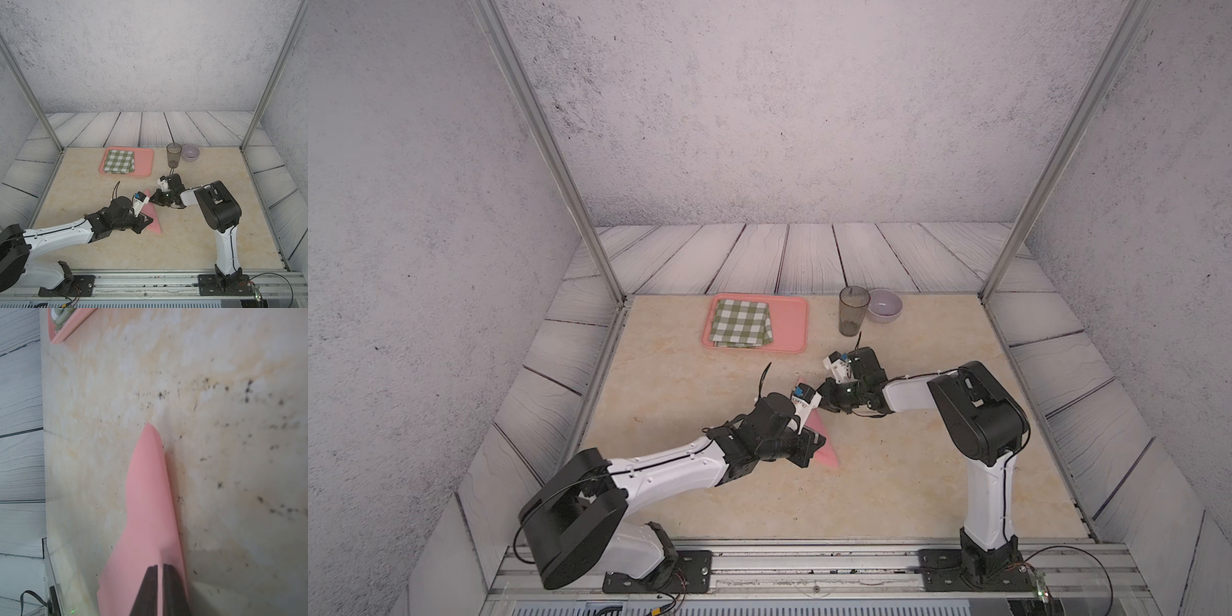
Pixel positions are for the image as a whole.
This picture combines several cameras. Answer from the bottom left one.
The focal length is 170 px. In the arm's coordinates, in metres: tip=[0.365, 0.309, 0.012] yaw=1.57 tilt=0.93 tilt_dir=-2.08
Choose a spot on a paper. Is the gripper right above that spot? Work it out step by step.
Paper: pixel (147, 494)
Spot straight below the gripper: (169, 566)
Gap right in the picture ≈ -0.011 m
Gap up in the picture ≈ 0.037 m
Picture right, in the arm's axes = (cos(yaw), sin(yaw)) = (cos(1.57), sin(1.57)) = (0.001, 1.000)
Picture up, in the arm's axes = (-sin(yaw), cos(yaw)) = (-1.000, 0.001)
Move = gap right · picture right + gap up · picture up = -0.011 · (0.001, 1.000) + 0.037 · (-1.000, 0.001) = (-0.037, -0.011) m
Target = tip + move = (0.365, 0.309) + (-0.037, -0.011) = (0.328, 0.298) m
Length of the move = √((-0.037)² + (-0.011)²) = 0.039 m
Lined up (within 0.02 m)? 0.039 ≥ 0.02, so no
